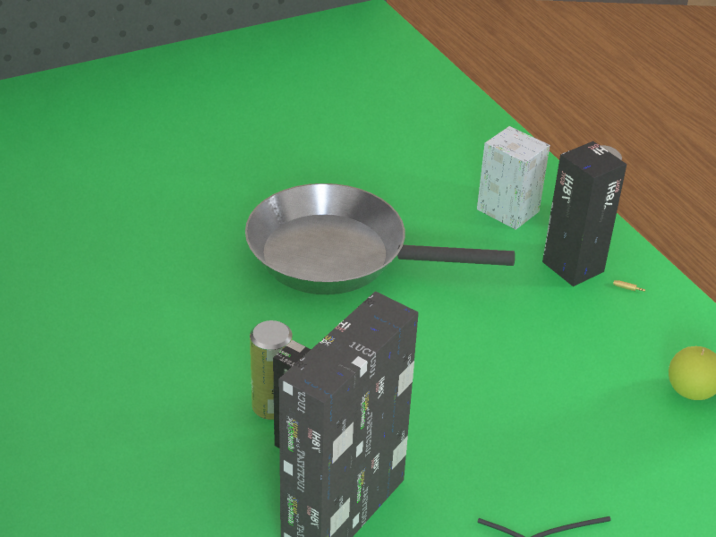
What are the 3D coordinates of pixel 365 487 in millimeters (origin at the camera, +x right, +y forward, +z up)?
(9, 1436, -255)

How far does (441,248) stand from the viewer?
1.807 metres

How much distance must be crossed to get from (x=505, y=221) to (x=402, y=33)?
0.621 metres

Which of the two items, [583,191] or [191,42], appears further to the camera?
[191,42]

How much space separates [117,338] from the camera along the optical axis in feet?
5.632

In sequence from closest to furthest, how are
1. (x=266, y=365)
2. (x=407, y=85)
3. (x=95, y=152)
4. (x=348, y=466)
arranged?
(x=348, y=466)
(x=266, y=365)
(x=95, y=152)
(x=407, y=85)

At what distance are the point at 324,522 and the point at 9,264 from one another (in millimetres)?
725

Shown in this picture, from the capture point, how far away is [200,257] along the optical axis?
1.860 m

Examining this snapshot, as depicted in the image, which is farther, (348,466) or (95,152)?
(95,152)

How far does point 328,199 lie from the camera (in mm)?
1942

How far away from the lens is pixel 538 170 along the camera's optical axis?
190.3 centimetres

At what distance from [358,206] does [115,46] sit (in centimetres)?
66.2

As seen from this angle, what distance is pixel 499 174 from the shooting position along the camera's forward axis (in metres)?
1.903

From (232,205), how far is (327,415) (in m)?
0.762

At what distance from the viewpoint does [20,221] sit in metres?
1.912

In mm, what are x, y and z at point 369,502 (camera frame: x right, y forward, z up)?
(13, 1466, -279)

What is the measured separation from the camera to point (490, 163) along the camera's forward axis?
6.254ft

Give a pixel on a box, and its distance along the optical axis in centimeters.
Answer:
(583, 212), 175.2 centimeters

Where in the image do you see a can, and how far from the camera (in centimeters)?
(262, 363), 154.0 centimeters
